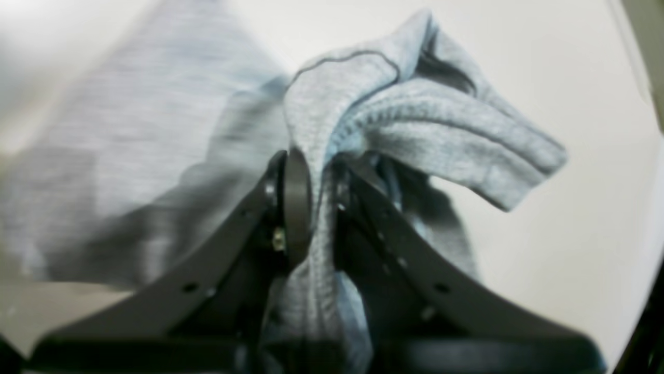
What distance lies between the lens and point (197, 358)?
0.120 ft

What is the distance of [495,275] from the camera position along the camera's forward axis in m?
0.295

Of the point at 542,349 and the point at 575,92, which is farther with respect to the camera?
the point at 575,92

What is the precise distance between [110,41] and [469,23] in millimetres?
259

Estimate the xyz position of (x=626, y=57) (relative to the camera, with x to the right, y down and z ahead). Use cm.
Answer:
(37.9, -16.7, 35.9)

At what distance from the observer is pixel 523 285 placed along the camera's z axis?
1.047 feet

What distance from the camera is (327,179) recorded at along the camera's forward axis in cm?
9.9

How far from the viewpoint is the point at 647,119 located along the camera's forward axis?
400 millimetres

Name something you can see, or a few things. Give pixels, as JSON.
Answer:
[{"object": "T-shirt", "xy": [415, 130]}]

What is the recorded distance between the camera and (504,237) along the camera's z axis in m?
0.294

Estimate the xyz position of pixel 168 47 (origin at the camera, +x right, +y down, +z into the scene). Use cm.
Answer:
(-8.4, -7.2, 14.5)

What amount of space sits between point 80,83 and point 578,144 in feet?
1.503

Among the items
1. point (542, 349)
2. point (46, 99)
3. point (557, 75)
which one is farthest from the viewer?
point (557, 75)

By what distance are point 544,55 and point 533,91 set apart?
0.135 ft

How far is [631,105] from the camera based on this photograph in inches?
14.80

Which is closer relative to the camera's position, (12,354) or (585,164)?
(12,354)

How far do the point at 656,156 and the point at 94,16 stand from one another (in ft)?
2.229

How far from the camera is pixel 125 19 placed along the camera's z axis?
0.144 metres
